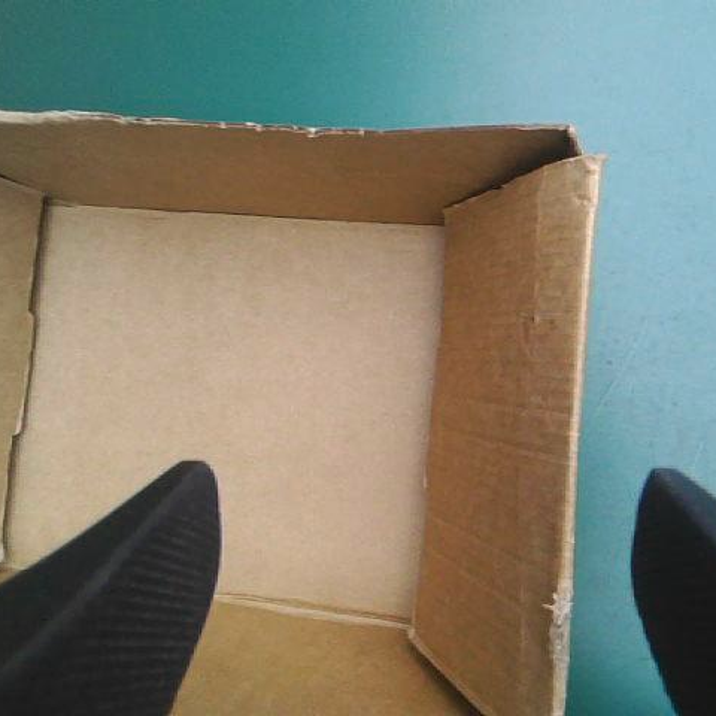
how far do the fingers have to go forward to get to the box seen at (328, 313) 8.3 inches
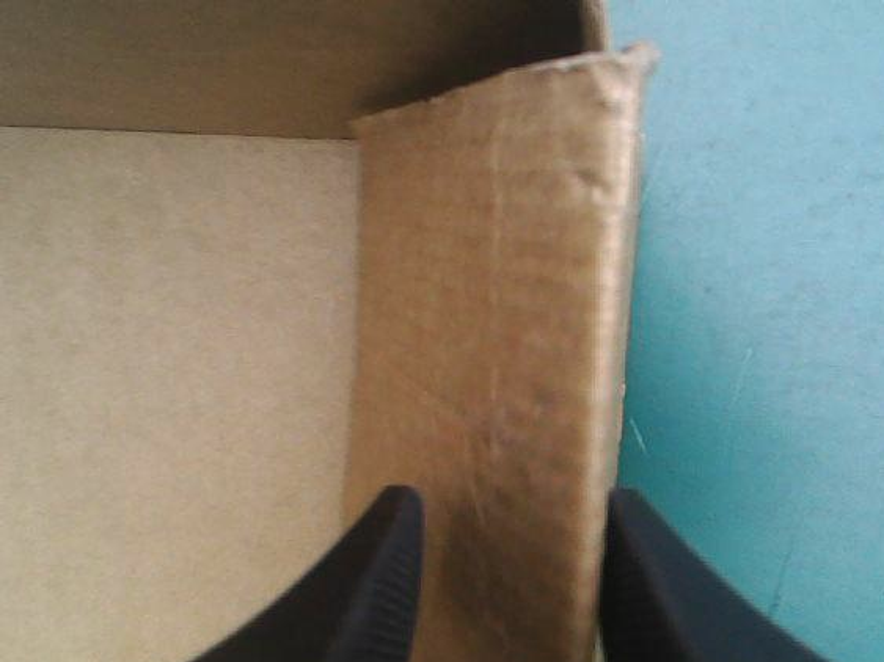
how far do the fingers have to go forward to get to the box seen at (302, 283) 4.0 inches
